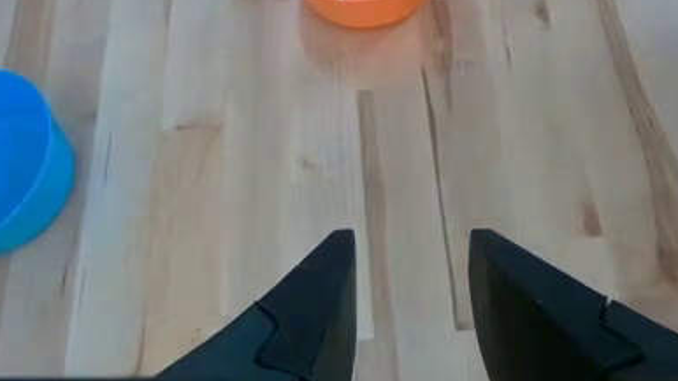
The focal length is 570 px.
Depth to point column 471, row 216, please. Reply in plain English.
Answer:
Point column 471, row 216 sits about 328 mm away.
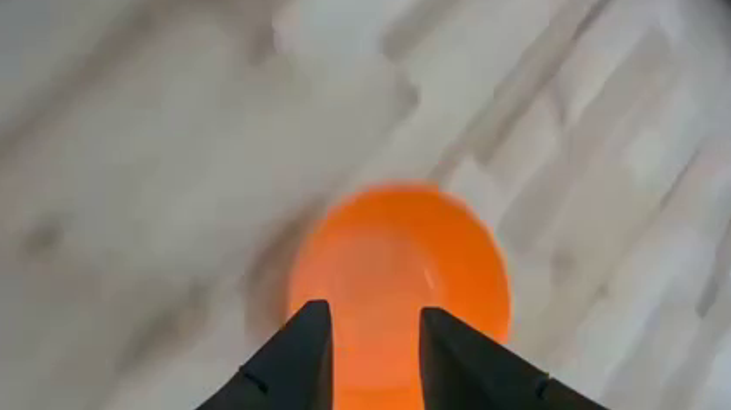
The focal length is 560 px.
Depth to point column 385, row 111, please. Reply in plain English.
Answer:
Point column 385, row 111 sits about 323 mm away.
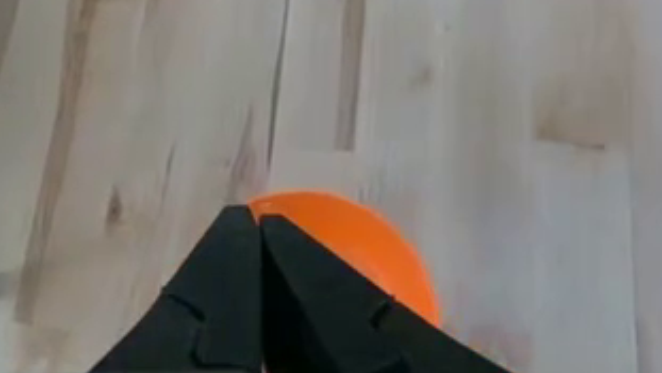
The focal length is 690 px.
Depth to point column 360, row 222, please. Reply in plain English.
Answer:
Point column 360, row 222 sits about 318 mm away.
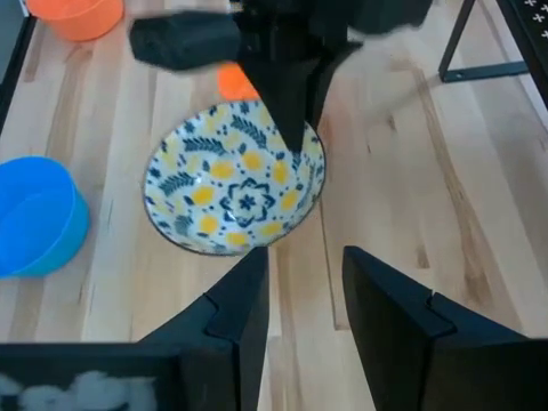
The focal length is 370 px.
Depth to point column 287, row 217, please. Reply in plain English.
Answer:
Point column 287, row 217 sits about 258 mm away.
